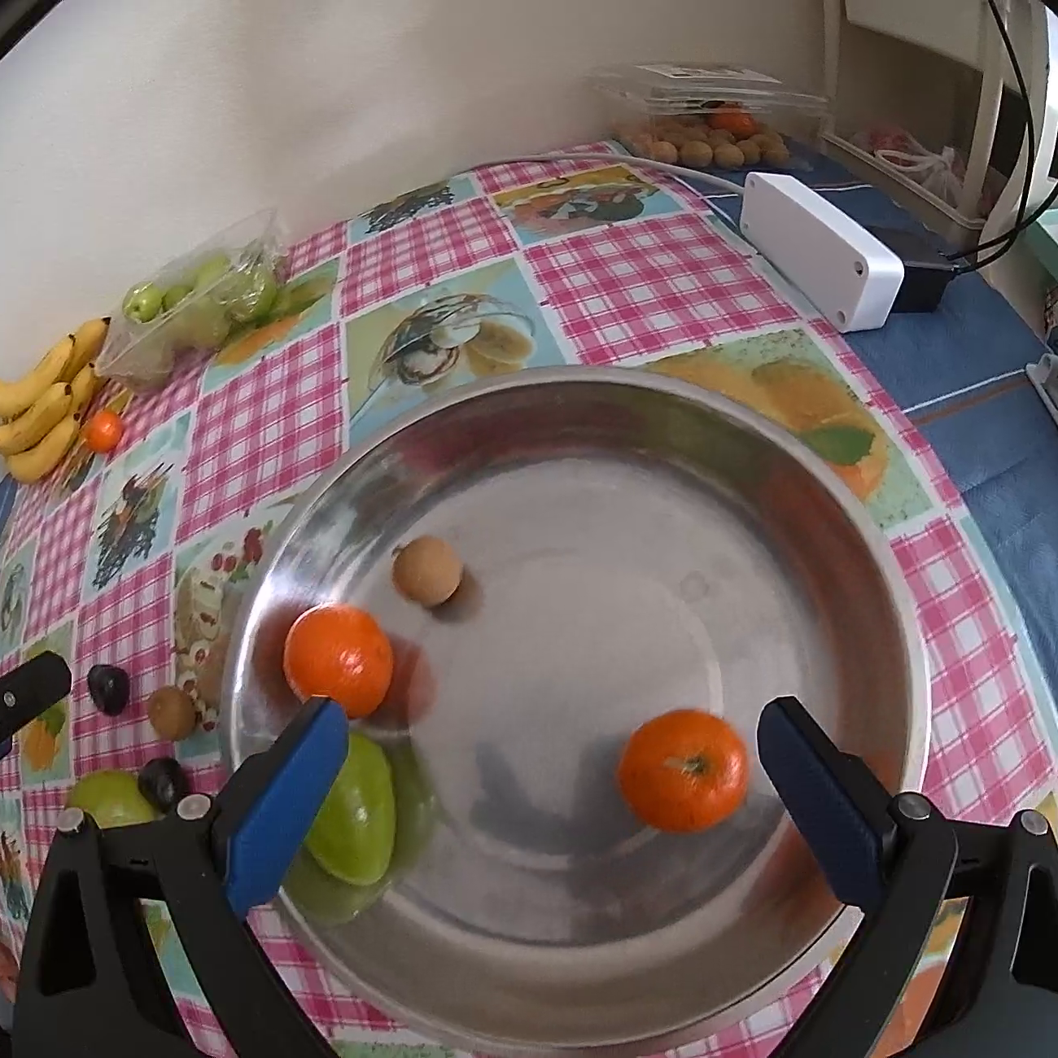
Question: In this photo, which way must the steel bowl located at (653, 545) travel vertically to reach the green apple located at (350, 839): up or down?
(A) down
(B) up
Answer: A

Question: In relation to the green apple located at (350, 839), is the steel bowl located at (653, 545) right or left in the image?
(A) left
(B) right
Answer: B

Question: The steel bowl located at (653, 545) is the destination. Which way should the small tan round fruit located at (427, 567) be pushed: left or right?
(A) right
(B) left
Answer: A

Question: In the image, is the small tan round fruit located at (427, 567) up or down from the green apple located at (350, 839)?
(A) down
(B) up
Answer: B

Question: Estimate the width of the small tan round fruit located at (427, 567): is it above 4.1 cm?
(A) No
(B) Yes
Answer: A

